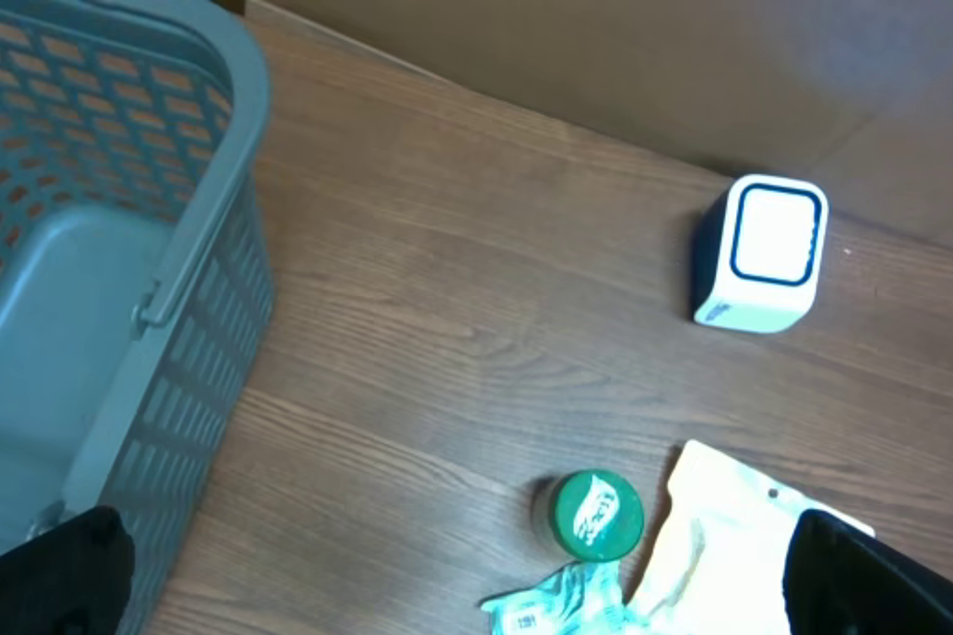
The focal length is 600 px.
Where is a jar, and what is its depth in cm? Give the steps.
Location: (587, 510)
Edges: (587, 471), (587, 561)
Size in the image = 561 - 471 = 90 px
True size: about 6.3 cm
Distance = focal length * true size / size in the image = 600 * 6.3 / 90 = 42.0 cm
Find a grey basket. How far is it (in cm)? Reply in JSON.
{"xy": [56, 287], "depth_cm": 53.2}
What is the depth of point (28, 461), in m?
0.489
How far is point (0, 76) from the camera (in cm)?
40.2
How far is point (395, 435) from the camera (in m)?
0.528
